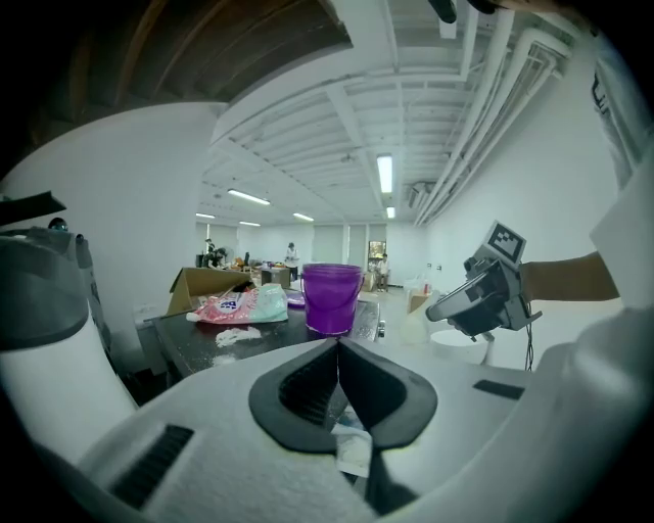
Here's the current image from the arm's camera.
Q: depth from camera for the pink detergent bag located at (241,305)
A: 37.4 centimeters
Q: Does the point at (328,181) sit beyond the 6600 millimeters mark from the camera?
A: no
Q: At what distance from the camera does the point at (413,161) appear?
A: 208.2 centimeters
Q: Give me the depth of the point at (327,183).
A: 321.4 centimeters
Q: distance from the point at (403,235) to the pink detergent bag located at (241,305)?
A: 502.9 centimeters
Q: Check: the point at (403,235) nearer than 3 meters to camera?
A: no
